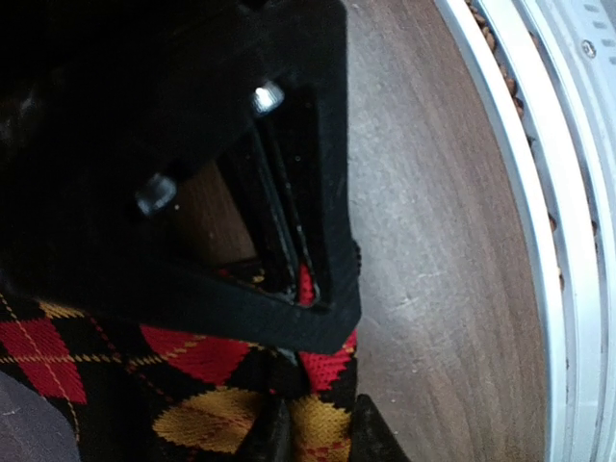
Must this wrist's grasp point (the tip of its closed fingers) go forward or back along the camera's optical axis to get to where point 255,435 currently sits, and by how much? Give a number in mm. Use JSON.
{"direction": "back", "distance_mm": 25}

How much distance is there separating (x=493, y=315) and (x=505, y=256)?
23 millimetres

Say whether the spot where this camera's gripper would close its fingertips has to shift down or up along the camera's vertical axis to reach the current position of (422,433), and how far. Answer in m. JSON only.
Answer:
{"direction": "down", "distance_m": 0.025}

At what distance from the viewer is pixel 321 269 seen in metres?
0.072

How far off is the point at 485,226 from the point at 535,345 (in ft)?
0.202

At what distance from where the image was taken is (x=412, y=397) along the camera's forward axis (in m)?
0.109

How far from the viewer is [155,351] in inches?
3.50

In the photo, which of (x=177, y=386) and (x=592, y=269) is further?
(x=592, y=269)

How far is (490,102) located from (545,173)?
0.038 meters

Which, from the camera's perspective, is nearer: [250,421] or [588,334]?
[250,421]

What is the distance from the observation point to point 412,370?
10.8cm

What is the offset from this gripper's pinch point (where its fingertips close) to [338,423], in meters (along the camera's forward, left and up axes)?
(-0.010, -0.005, 0.000)

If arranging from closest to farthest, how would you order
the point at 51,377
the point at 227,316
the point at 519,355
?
the point at 227,316, the point at 51,377, the point at 519,355

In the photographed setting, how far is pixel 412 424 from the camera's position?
110 mm

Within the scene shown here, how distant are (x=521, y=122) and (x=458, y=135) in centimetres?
3.3

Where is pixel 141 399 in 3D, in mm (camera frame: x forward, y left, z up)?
(89, 58, -53)

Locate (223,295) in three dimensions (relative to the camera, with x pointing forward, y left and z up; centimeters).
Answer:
(4.9, 1.4, -0.8)

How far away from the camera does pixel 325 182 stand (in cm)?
6.2

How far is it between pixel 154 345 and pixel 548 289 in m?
0.151

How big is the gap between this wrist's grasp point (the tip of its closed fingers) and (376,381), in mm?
25

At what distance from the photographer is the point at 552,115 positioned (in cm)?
10.7

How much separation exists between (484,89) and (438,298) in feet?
0.268

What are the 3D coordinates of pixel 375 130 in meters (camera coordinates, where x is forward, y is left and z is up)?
(0.101, -0.019, 0.036)

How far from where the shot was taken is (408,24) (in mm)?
99

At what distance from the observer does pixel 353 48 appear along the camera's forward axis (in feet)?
0.322

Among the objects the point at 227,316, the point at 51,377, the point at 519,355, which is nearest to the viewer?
the point at 227,316
